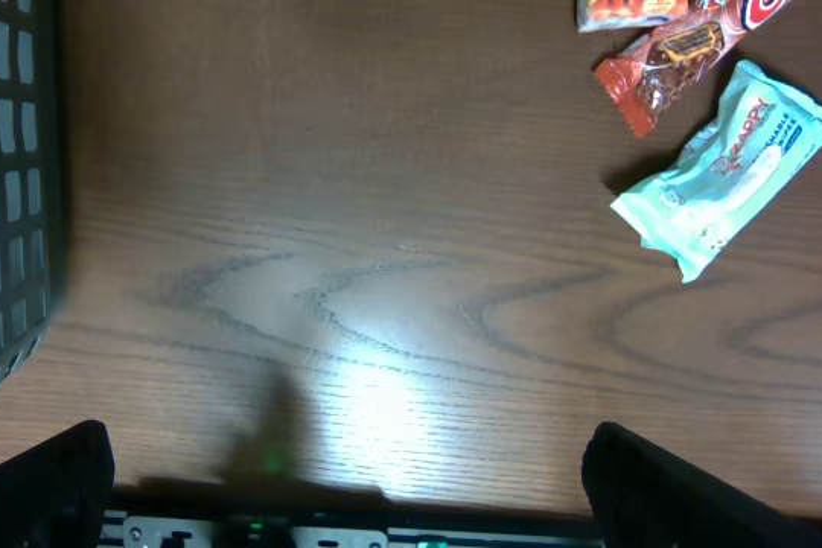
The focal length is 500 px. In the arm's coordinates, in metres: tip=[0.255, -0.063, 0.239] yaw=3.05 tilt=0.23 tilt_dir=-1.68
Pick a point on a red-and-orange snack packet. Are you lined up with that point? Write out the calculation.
Red-and-orange snack packet: at (644, 76)
Going straight down, the gripper lands at: (342, 241)
Offset right in the picture ≈ 0.181 m
Offset up in the picture ≈ 0.106 m
Picture right, in the arm's axes = (cos(yaw), sin(yaw)) = (cos(3.05), sin(3.05)) = (-0.996, 0.091)
Picture up, in the arm's axes = (-sin(yaw), cos(yaw)) = (-0.091, -0.996)
Move = offset right × picture right + offset up × picture up = 0.181 × (-0.996, 0.091) + 0.106 × (-0.091, -0.996) = (-0.190, -0.089) m
Target = tip + move = (0.255, -0.063) + (-0.190, -0.089) = (0.065, -0.152) m
Distance to move = √((-0.190)² + (-0.089)²) = 0.210 m
Lined up (within 0.02 m)? 0.210 ≥ 0.02, so no
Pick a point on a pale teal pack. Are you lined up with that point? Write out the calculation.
Pale teal pack: at (688, 207)
Going straight down, the gripper lands at: (342, 241)
Offset right in the picture ≈ 0.206 m
Offset up in the picture ≈ 0.030 m
Picture right, in the arm's axes = (cos(yaw), sin(yaw)) = (cos(3.05), sin(3.05)) = (-0.996, 0.091)
Picture up, in the arm's axes = (-sin(yaw), cos(yaw)) = (-0.091, -0.996)
Move = offset right × picture right + offset up × picture up = 0.206 × (-0.996, 0.091) + 0.030 × (-0.091, -0.996) = (-0.208, -0.011) m
Target = tip + move = (0.255, -0.063) + (-0.208, -0.011) = (0.047, -0.074) m
Distance to move = √((-0.208)² + (-0.011)²) = 0.208 m
Lined up (within 0.02 m)? 0.208 ≥ 0.02, so no
